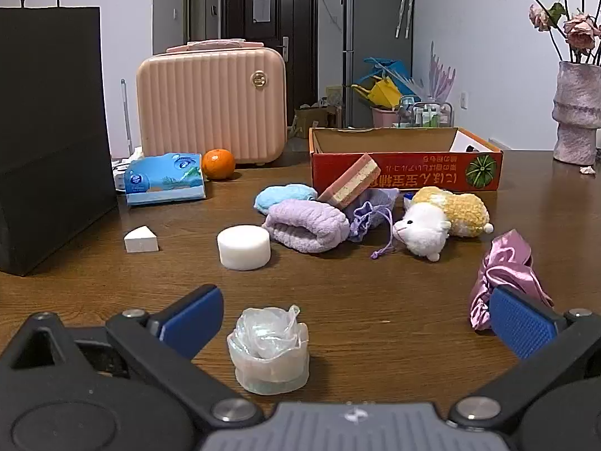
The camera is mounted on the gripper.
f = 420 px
On which side should I place a label so it stays clear of the tissue pack, right or left?

Right.

If image x increased to the left instead, would the x of the white wedge minus the x of the purple drawstring pouch be positive or negative?

Positive.

Tap the purple drawstring pouch on its side farthest from the white round block at (244,248). Does it scoot right or left as the camera sees it?

Left.

If the white wedge and the striped sponge block at (351,185) swapped places, on which side of the striped sponge block at (351,185) would the white wedge then be in the image, right or left?

Right.

